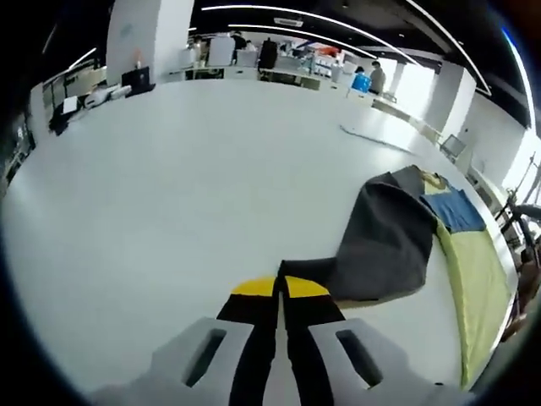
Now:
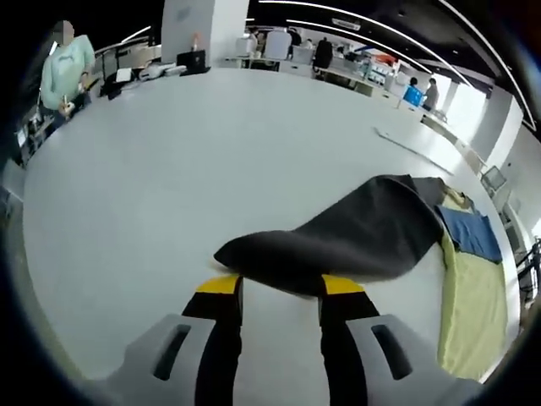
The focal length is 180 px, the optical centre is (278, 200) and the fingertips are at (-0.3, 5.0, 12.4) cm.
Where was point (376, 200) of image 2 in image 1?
[376, 211]
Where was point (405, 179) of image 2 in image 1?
[388, 178]
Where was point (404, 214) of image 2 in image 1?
[402, 216]
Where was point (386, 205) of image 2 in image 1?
[386, 214]
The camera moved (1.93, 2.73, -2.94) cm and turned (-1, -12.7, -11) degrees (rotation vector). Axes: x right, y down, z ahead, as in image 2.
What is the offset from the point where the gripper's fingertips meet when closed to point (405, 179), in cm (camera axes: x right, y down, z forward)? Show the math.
In image 1: (388, 178)
Lens distortion: too large to triangulate
Depth by eye: about 24.1 cm
Right of the camera: about 21.0 cm
Down from the camera: about -3.4 cm
Offset = (right, down, depth) - fingertips = (21.0, -3.4, 24.1) - (-0.3, 5.0, 12.4) = (21.3, -8.4, 11.7) cm
Between the fingers? no
